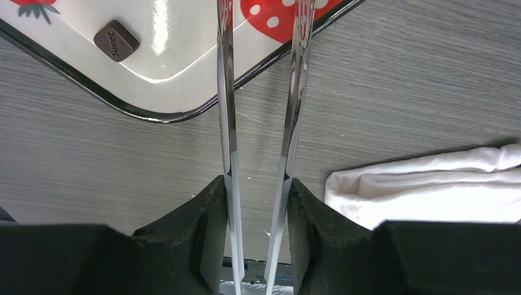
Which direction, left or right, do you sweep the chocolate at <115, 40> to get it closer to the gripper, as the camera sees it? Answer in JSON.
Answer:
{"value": "right"}
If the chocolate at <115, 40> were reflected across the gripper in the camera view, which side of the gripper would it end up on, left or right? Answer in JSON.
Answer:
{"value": "right"}
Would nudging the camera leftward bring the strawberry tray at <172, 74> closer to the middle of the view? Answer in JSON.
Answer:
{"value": "yes"}
